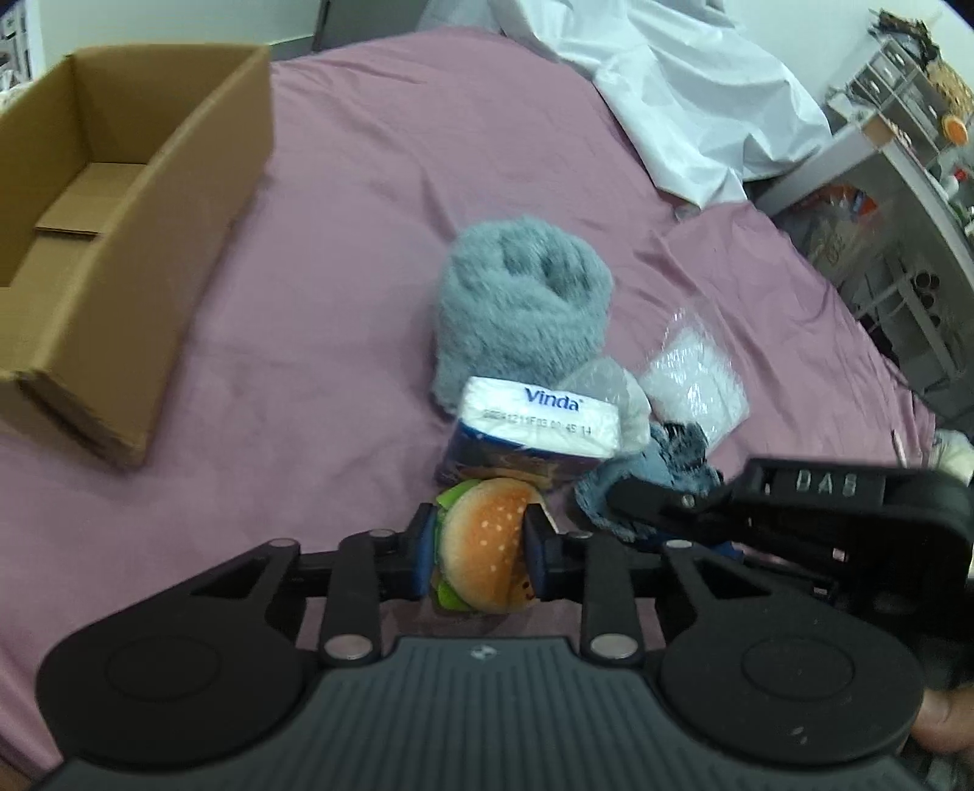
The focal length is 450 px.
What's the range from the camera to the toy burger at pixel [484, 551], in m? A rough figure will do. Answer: 0.13
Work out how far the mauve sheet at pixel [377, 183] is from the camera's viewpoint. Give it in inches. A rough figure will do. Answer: 10
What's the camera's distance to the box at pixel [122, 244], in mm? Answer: 104
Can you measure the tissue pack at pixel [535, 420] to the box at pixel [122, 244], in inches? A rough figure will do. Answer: 6
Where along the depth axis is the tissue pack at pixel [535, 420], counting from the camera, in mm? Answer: 135
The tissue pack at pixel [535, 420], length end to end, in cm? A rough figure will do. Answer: 5
